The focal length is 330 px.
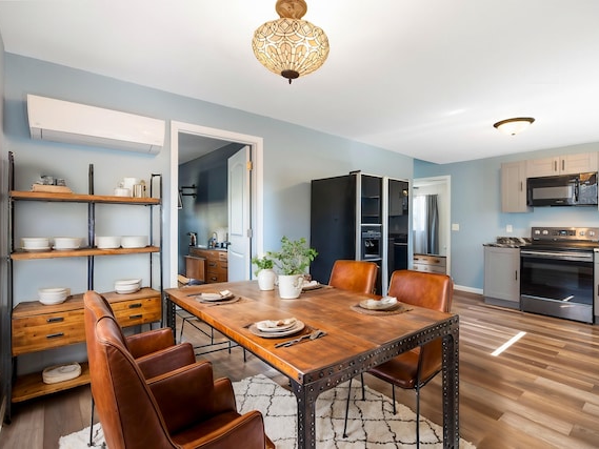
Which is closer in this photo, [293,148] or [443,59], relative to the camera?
[443,59]

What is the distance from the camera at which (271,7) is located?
1.83 m

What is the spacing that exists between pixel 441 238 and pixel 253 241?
440cm

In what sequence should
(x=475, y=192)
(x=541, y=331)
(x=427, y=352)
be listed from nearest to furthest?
(x=427, y=352) → (x=541, y=331) → (x=475, y=192)

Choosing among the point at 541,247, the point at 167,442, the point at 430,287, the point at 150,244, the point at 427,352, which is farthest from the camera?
the point at 541,247

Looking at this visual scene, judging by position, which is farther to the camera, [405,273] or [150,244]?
[150,244]

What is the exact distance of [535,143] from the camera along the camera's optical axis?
459 centimetres

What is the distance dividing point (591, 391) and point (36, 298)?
160 inches

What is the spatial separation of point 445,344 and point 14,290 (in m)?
2.85

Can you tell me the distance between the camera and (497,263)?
4741 mm

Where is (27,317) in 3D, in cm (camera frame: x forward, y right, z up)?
(209, -171, -58)

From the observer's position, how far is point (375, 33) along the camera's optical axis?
2037 mm

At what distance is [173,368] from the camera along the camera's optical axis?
62.1 inches

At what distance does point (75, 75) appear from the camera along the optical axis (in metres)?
2.57

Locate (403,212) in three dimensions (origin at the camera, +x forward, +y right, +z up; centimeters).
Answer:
(416, 135, 15)

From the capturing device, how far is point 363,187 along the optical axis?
11.8 ft

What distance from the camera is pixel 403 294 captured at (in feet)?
6.98

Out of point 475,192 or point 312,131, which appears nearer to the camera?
point 312,131

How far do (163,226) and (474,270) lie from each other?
16.6ft

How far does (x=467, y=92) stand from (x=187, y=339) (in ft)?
11.8

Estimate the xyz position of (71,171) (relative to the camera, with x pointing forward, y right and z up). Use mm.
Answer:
(2558, -1765, 408)

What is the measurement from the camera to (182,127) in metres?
3.07

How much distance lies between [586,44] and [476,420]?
251 centimetres
